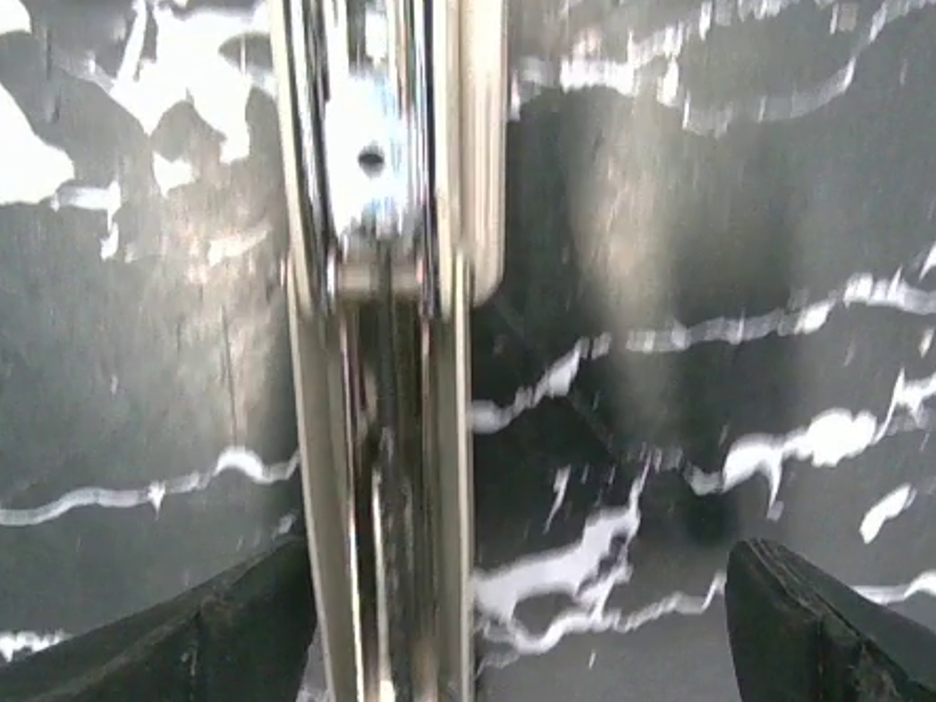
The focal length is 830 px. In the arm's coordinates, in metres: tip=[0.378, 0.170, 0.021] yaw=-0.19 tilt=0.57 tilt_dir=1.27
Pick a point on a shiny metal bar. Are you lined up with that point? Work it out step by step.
Shiny metal bar: at (385, 28)
Going straight down, the gripper lands at: (521, 538)
Gap right in the image ≈ -0.019 m
Gap up in the image ≈ 0.081 m
Image right, in the arm's axes = (cos(yaw), sin(yaw)) = (cos(-0.19), sin(-0.19)) = (0.982, -0.189)
Image up, in the arm's axes = (-sin(yaw), cos(yaw)) = (0.189, 0.982)
Move = gap right × image right + gap up × image up = -0.019 × (0.982, -0.189) + 0.081 × (0.189, 0.982) = (-0.003, 0.083) m
Target = tip + move = (0.378, 0.170) + (-0.003, 0.083) = (0.375, 0.253) m
Distance to move = √((-0.003)² + 0.083²) = 0.083 m
Lined up (within 0.02 m)? 0.083 ≥ 0.02, so no
